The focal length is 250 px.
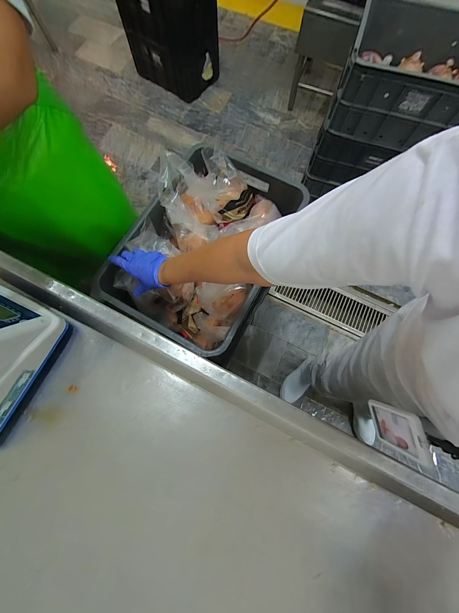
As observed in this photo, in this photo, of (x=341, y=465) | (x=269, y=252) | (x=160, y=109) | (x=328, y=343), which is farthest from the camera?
(x=160, y=109)

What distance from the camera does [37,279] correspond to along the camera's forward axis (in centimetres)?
48.5

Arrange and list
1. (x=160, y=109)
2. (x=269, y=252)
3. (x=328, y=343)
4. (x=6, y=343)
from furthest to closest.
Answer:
(x=160, y=109)
(x=328, y=343)
(x=6, y=343)
(x=269, y=252)

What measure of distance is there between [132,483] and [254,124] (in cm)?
196.2

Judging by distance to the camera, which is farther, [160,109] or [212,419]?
[160,109]

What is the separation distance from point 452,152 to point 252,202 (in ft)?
2.04

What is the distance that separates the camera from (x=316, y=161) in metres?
1.12

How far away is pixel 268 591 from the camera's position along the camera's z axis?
14.97 inches

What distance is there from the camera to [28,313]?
1.399 feet

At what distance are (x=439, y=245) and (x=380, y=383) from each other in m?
0.48

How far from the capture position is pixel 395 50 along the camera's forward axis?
90.8 centimetres

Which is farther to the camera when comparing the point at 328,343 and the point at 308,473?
the point at 328,343

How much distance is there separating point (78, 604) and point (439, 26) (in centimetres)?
181.6

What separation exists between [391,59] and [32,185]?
129.8 cm

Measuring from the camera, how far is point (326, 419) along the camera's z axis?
1161 millimetres

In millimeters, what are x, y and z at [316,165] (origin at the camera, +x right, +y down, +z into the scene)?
(403, -648, 1144)

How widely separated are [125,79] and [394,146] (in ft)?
6.44

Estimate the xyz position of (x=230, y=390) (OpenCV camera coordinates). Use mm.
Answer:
(2, 148, 436)

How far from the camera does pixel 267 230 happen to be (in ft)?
1.01

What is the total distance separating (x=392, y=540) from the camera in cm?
40.6

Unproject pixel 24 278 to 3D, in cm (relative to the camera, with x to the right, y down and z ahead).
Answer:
(-40.4, -5.5, 48.9)

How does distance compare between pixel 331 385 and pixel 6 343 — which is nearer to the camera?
pixel 6 343

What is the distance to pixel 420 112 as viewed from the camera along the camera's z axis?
0.83 m
